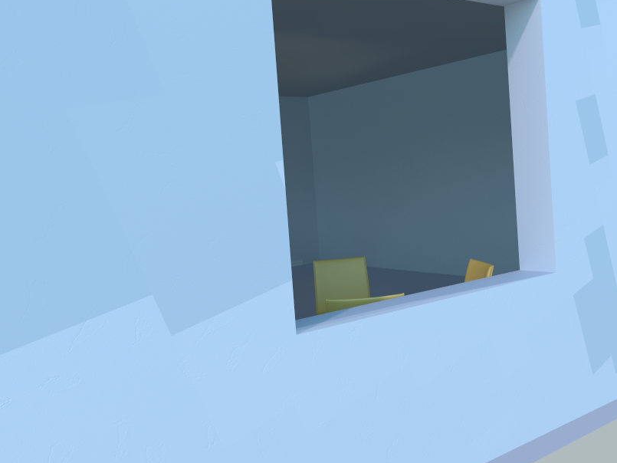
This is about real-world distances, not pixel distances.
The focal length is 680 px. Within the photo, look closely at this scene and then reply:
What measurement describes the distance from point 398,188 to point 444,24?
10.1 ft

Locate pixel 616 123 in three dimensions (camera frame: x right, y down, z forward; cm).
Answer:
(158, -55, 341)

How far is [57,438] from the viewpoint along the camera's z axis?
1.79 m

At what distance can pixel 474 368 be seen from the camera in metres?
2.77

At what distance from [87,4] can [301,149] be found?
8.34 metres

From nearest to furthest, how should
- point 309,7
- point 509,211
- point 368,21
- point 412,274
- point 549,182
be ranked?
point 549,182, point 309,7, point 368,21, point 509,211, point 412,274

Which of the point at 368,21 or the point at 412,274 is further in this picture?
the point at 412,274

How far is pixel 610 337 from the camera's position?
3.39m

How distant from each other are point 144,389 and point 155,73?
0.89 meters

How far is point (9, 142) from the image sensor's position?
1707 mm

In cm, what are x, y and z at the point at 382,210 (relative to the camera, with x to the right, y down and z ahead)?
(98, -28, 900)

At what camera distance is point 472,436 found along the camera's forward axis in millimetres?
2766

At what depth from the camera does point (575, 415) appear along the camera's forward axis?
10.5ft

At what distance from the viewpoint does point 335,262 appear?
14.6 feet

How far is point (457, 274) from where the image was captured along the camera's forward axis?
797cm

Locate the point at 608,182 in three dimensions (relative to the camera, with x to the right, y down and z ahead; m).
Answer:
(1.51, -0.25, 3.37)

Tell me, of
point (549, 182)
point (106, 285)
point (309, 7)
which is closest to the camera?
point (106, 285)

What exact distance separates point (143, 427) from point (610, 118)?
8.86 feet

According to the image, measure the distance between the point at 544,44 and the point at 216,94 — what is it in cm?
173

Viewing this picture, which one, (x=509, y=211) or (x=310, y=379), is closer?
(x=310, y=379)

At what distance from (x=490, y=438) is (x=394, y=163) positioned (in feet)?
20.1

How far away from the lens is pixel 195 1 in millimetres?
2001

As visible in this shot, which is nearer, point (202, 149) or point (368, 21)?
point (202, 149)
